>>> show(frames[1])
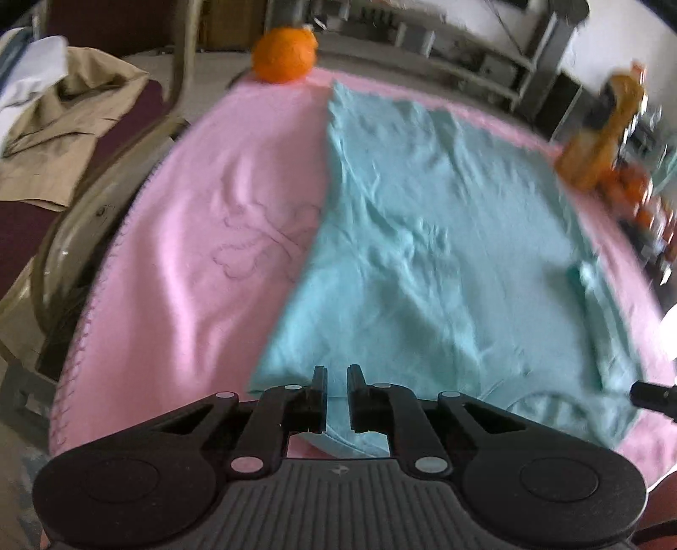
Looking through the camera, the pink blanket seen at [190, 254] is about 0.199 m away.
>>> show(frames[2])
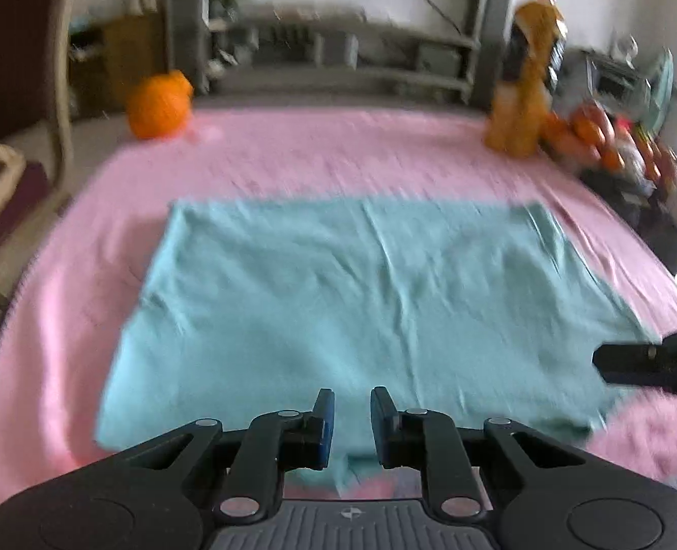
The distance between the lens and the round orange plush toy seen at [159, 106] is 0.446 m.
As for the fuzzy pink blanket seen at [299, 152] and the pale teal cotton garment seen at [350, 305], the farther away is the fuzzy pink blanket.
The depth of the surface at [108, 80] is 1.742 m.
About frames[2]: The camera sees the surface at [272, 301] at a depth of 0.250 m.
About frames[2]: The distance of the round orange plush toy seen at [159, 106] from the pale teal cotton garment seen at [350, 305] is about 0.412 m.
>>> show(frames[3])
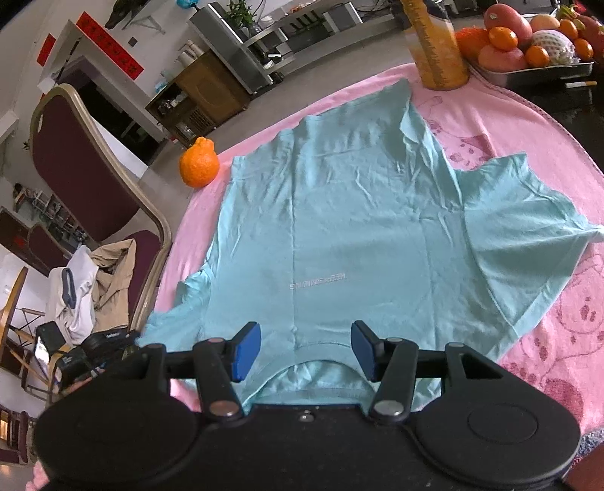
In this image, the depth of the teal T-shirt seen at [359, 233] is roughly 0.300 m.
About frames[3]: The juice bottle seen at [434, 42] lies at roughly 0.286 m from the camera.
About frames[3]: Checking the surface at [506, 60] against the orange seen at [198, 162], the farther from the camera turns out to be the orange seen at [198, 162].
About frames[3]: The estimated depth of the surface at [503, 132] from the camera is 0.259 m.
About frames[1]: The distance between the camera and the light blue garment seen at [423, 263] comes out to 0.234 m.
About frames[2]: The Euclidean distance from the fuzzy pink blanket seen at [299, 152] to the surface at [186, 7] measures 2.057 m.
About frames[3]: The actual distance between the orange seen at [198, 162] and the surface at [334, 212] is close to 0.377 m.
